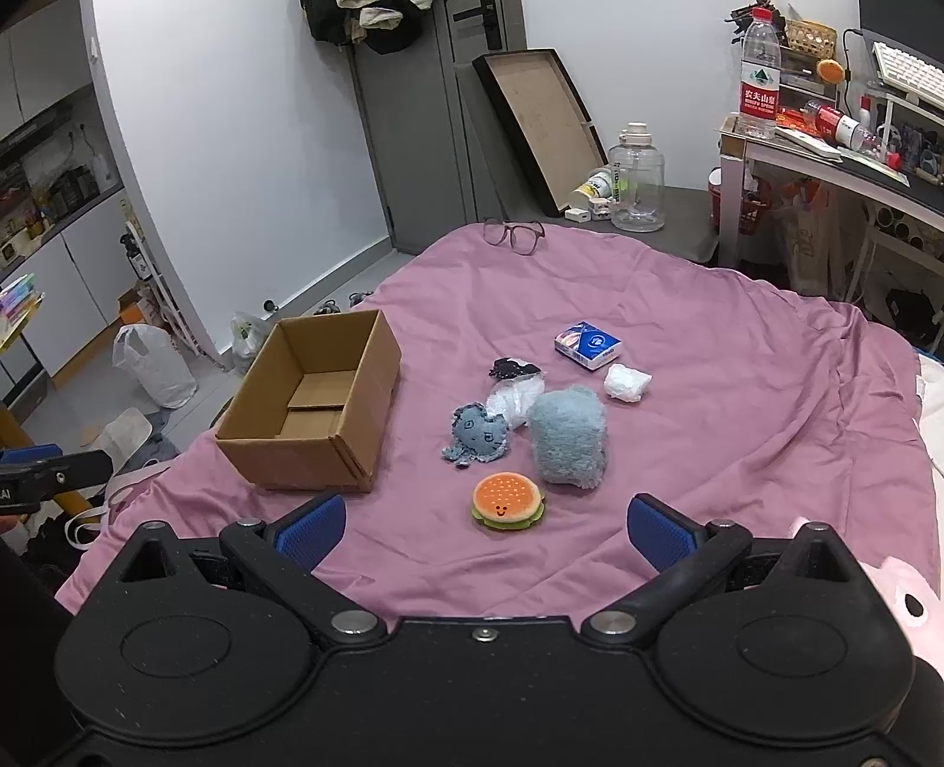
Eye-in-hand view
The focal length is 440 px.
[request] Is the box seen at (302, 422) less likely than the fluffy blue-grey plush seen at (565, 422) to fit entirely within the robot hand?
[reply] yes
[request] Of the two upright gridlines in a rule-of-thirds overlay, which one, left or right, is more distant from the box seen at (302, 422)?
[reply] right
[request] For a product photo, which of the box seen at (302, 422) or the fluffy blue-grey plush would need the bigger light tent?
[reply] the box
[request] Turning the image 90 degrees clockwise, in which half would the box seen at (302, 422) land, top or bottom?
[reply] top
